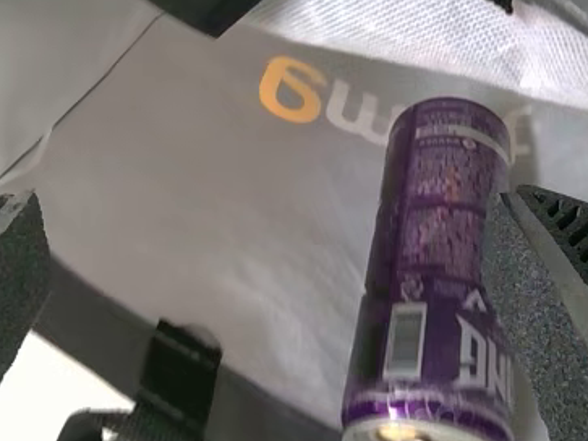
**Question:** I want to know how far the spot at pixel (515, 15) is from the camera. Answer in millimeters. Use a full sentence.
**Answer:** The spot at pixel (515, 15) lies at roughly 140 mm from the camera.

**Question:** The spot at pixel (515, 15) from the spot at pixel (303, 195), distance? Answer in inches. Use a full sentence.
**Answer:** The 3D distance between the spot at pixel (515, 15) and the spot at pixel (303, 195) comes to 6.7 in.

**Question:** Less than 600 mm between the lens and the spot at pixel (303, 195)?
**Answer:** Yep.

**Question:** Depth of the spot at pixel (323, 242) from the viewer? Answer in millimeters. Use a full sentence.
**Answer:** The camera sees the spot at pixel (323, 242) at a depth of 286 mm.

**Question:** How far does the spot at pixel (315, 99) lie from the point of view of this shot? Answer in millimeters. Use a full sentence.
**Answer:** The estimated depth of the spot at pixel (315, 99) from the camera is 339 mm.

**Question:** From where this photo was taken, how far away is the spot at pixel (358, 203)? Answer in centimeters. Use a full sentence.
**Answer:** Along the camera's viewing axis, the spot at pixel (358, 203) is 30.7 cm out.

